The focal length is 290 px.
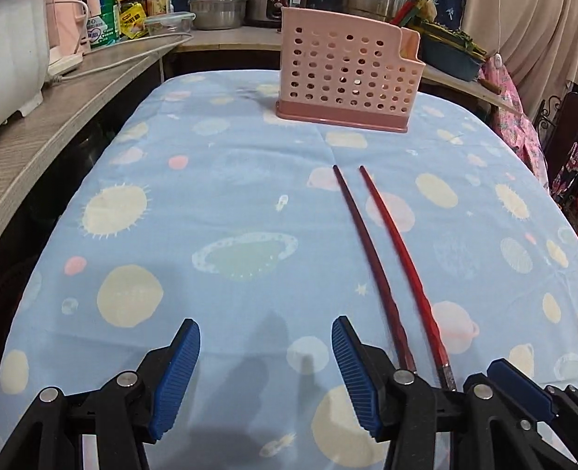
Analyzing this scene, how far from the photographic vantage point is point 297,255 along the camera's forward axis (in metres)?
0.202

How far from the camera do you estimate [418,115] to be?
423 millimetres

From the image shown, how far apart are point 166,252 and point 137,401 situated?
140 millimetres

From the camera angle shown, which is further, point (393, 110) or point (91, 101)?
point (393, 110)

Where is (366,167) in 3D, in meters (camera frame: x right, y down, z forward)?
(0.082, -0.070, 0.285)

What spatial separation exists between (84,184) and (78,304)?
0.143 metres

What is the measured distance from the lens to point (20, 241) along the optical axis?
1.220ft

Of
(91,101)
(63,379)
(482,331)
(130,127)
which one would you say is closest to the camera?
(63,379)

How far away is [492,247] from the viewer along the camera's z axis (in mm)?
232

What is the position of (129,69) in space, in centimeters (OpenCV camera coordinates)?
(-21.8, -23.9, 30.8)

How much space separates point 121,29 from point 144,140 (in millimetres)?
780

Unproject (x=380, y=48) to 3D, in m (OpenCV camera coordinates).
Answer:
(0.113, -0.220, 0.274)

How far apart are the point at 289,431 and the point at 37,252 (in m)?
0.524

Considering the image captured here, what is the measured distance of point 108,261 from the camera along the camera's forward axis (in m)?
0.179

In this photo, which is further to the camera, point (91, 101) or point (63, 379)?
point (91, 101)

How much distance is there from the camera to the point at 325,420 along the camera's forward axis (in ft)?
0.424

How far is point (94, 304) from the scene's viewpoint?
155mm

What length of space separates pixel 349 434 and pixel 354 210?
0.171 m

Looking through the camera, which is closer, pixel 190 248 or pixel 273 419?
pixel 273 419

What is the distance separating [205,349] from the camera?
149 millimetres

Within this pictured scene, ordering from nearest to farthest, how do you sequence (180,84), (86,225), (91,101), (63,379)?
1. (63,379)
2. (86,225)
3. (91,101)
4. (180,84)

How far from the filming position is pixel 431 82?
699 millimetres

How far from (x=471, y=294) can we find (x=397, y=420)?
0.176 metres
